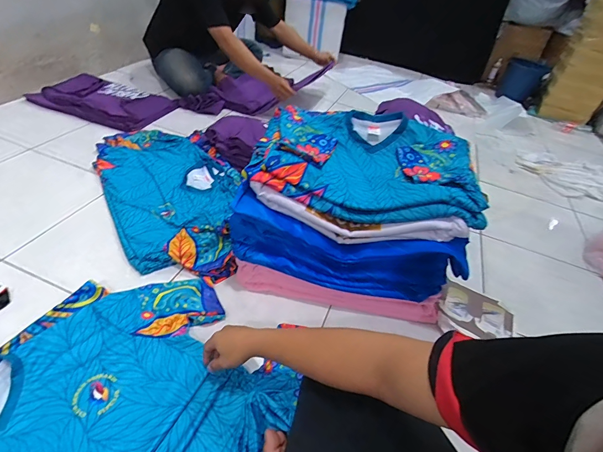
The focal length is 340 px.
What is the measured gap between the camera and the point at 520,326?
1.101 metres

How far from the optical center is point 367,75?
8.413 feet

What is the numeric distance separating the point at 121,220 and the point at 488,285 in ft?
3.876

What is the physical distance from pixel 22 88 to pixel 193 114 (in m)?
0.774

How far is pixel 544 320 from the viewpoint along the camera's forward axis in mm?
1101

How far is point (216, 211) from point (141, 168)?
0.397m

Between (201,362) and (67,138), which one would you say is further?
(67,138)

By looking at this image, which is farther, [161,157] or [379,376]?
[161,157]

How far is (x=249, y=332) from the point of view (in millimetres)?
614

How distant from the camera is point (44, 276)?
0.826 metres

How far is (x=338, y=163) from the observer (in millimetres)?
821

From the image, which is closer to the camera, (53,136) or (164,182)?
(164,182)

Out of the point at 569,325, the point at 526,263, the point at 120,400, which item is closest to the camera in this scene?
the point at 120,400

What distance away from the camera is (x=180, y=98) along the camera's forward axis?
64.12 inches

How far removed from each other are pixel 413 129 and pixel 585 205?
1.378m

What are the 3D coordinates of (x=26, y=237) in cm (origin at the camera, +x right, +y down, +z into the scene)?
(-74.6, 3.1, 91.4)

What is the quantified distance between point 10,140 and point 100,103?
395 millimetres

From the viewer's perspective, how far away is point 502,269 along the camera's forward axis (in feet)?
3.787

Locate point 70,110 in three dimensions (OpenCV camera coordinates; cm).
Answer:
(-99.7, -49.8, 145.4)

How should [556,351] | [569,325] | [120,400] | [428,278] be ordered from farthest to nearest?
1. [569,325]
2. [428,278]
3. [120,400]
4. [556,351]

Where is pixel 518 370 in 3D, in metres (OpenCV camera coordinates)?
(0.220, 0.147, 0.342)

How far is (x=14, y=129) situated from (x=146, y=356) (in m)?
1.188

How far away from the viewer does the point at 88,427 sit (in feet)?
1.968
